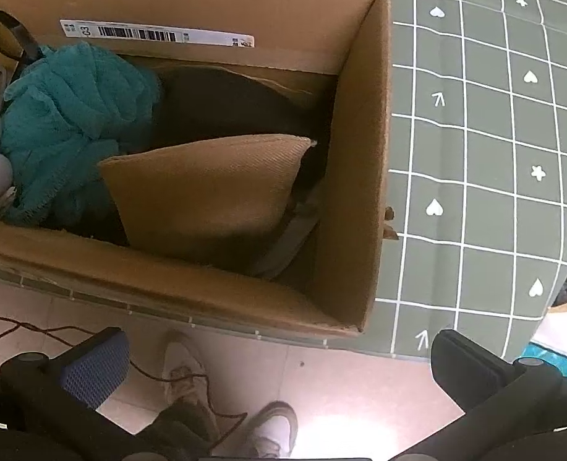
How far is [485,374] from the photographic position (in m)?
0.100

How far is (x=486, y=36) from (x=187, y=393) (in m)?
0.865

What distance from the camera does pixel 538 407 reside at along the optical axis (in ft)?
0.239

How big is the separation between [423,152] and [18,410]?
34.5cm

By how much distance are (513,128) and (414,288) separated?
0.173 metres

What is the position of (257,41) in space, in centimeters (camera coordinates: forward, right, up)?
(25.8, -1.5, 11.1)

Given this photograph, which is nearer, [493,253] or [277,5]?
[277,5]

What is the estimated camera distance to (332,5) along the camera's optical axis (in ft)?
0.731

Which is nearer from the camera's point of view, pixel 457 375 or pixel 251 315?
pixel 457 375

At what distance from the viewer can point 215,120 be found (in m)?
0.276

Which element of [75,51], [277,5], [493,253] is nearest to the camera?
[277,5]

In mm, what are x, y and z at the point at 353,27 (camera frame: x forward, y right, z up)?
(235, 38, 111)

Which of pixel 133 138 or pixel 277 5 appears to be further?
pixel 133 138

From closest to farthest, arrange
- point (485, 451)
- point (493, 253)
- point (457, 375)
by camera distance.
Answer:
point (485, 451)
point (457, 375)
point (493, 253)

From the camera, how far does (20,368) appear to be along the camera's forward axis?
82mm

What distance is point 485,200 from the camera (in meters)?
0.353

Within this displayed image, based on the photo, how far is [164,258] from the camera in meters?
0.247

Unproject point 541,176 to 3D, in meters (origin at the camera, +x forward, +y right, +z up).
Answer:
(0.359, 0.225, 0.047)

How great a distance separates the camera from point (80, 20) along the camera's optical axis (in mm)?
253

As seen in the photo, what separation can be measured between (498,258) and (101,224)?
29.2cm

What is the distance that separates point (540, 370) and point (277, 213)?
0.624ft

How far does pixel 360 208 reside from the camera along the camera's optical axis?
0.192m

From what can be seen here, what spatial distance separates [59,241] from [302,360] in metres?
0.894
